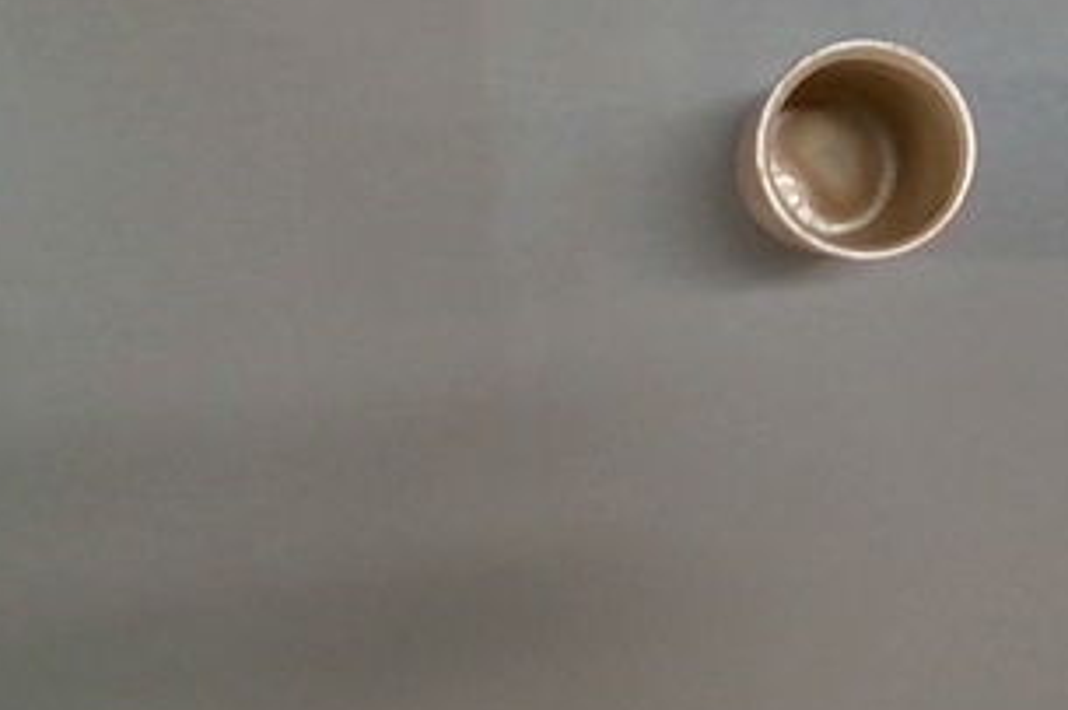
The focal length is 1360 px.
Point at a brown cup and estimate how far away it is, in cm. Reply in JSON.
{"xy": [859, 141], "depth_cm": 61.1}
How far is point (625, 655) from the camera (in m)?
0.640
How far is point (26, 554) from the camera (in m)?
0.628
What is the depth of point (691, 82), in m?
0.617
